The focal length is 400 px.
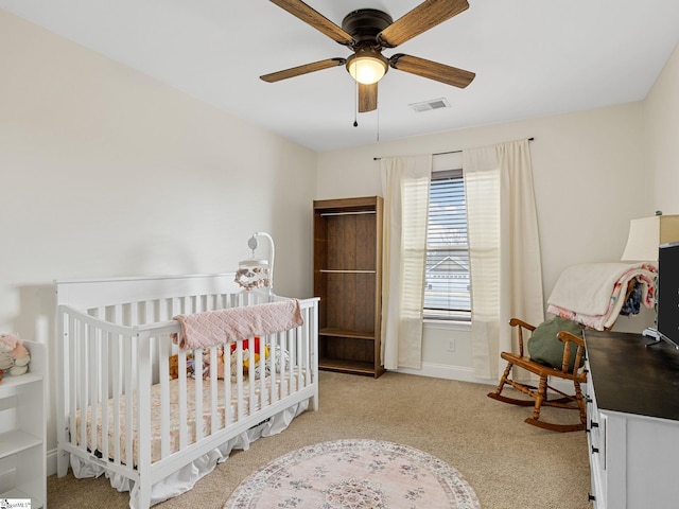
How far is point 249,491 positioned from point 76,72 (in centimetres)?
252

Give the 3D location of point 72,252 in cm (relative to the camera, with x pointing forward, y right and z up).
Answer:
(228, -153, 1)

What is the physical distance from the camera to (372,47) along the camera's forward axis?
6.61 feet

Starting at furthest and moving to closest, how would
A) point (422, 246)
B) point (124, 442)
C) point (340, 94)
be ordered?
point (422, 246)
point (340, 94)
point (124, 442)

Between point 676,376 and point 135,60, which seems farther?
point 135,60

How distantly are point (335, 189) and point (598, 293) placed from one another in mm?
2762

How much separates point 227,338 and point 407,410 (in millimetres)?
1616

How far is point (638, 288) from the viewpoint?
2689 mm

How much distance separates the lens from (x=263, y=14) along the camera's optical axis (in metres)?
2.03

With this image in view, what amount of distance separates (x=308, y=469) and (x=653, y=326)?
274 cm

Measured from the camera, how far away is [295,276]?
430 cm

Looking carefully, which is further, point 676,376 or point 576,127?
point 576,127

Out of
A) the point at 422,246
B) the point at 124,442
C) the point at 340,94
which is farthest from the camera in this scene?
the point at 422,246

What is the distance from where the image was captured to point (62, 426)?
2.14m

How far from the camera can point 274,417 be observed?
108 inches

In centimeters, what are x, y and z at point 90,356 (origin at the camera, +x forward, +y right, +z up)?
(202, -126, -52)

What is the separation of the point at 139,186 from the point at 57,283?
0.85 metres

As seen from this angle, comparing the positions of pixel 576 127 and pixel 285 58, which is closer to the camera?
pixel 285 58

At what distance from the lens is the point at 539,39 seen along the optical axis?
2.26 m

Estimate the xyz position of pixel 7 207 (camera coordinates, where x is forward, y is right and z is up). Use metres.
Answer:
(2.02, -1.68, 0.24)

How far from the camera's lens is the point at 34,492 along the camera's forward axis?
1.82 m

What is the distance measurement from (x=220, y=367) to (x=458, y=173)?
9.25 ft

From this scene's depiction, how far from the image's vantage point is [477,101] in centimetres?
318
